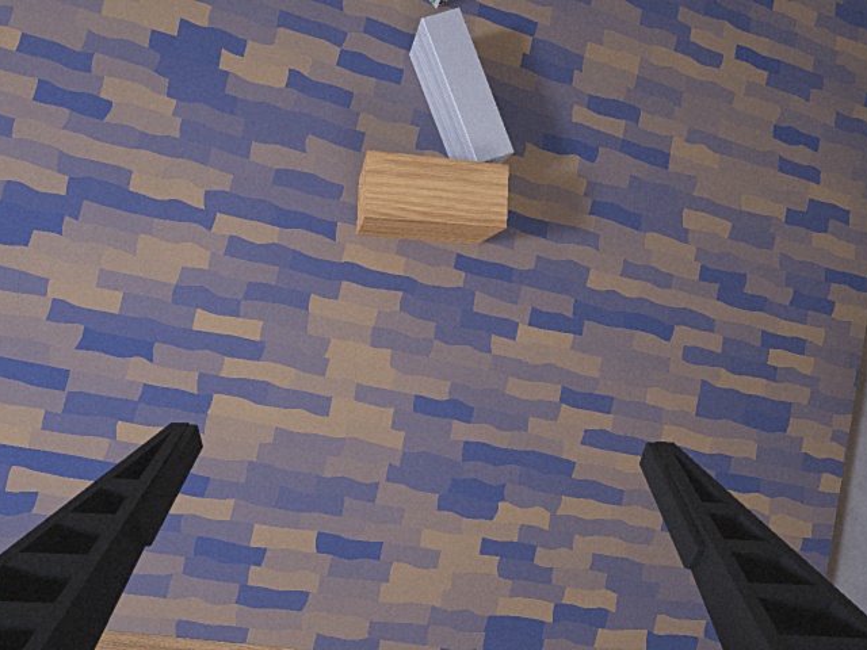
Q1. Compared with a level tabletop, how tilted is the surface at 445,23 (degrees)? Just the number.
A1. 0

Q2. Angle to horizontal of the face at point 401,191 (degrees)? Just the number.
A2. 0

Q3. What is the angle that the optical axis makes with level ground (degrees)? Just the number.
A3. 77

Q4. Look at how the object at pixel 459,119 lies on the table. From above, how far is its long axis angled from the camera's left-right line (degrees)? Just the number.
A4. 68

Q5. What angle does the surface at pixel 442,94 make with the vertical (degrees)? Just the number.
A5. 1

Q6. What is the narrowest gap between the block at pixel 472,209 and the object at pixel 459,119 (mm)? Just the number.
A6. 4

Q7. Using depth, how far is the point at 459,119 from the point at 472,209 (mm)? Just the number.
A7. 75

